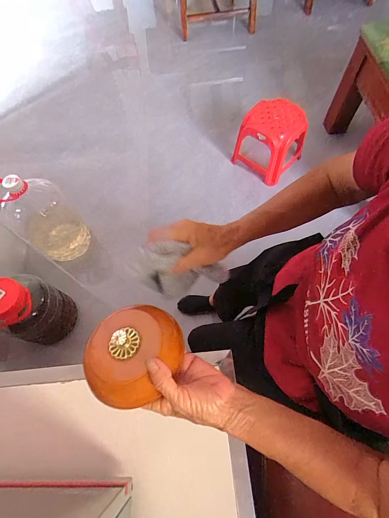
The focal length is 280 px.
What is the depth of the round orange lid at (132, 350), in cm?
33.0
